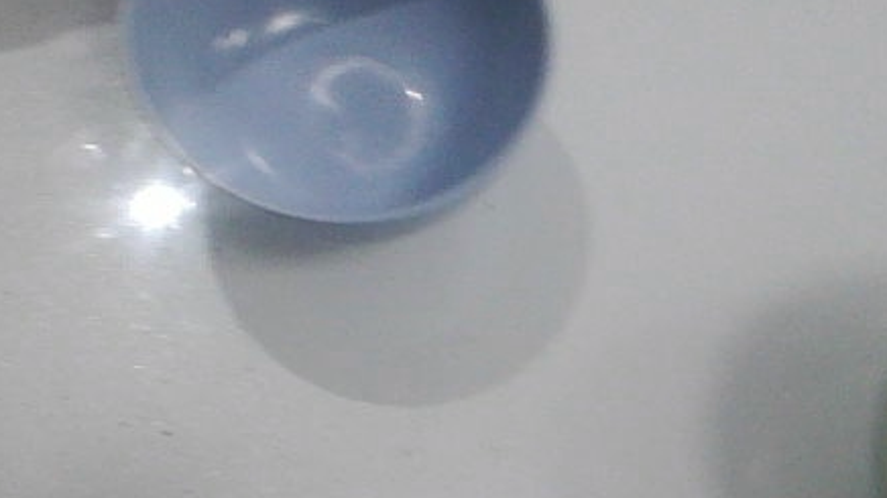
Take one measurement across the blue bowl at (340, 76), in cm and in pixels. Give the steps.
True size ≈ 12.6 cm
Edges: (135, 76), (544, 76)
Apparent size = 544 − 135 = 409 px
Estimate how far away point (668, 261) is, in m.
0.348
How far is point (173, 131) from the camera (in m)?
0.314
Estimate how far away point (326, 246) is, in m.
0.349
